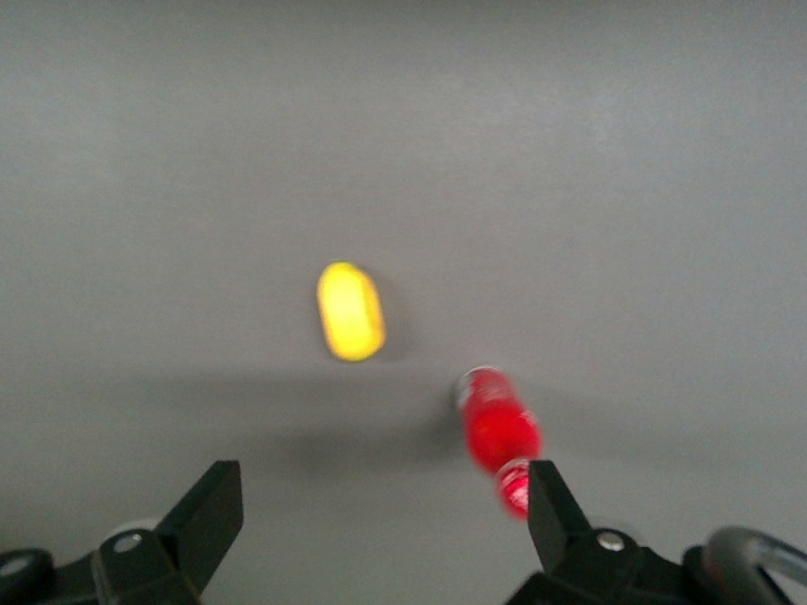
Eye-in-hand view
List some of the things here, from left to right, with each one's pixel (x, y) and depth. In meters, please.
1. yellow capsule-shaped object: [348, 300], 0.384 m
2. red bottle: [502, 435], 0.313 m

